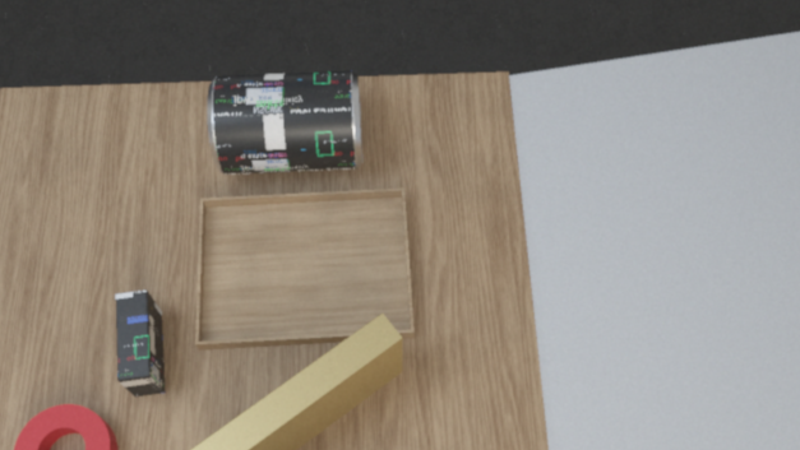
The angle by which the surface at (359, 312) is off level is 0°.
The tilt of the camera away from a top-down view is 26°.
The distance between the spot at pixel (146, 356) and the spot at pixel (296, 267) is 0.13m.
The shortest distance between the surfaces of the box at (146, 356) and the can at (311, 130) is 0.11m.
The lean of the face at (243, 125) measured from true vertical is 57°.
